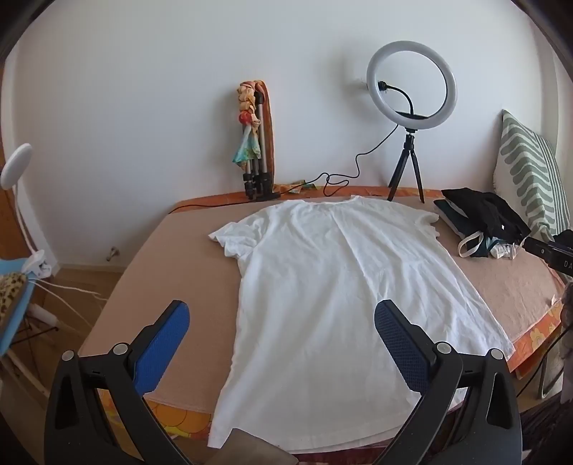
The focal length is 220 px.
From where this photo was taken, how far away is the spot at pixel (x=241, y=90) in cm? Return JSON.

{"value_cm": 45.9}

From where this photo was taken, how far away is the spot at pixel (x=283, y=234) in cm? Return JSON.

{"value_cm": 45.1}

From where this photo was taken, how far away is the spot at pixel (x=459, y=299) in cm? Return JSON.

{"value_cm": 26.6}

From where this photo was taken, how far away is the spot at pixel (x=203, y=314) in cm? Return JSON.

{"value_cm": 30.6}

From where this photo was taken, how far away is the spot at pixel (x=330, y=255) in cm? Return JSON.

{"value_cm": 38.9}

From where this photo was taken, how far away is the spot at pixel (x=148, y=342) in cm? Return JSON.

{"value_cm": 6.7}

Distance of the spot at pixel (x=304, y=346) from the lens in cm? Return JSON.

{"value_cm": 24.9}

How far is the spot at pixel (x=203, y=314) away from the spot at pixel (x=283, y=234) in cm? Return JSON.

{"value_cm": 22.6}

